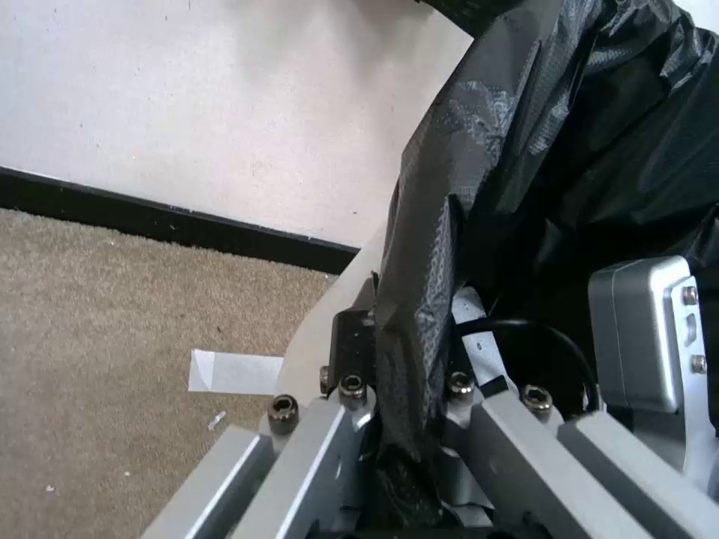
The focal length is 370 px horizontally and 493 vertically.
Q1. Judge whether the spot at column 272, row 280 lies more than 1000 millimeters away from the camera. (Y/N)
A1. N

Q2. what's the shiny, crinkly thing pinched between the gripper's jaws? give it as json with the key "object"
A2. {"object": "trash bag"}

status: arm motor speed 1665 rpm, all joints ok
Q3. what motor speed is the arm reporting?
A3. the arm is reporting a motor speed of 1665 rpm.

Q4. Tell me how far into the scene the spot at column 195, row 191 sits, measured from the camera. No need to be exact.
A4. ~562 millimeters

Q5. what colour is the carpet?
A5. beige-brown

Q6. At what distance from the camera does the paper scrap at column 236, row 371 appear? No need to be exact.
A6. ~527 millimeters

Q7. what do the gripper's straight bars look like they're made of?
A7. silvery metal

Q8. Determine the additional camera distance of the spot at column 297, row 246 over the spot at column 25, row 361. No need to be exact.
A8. ~213 millimeters

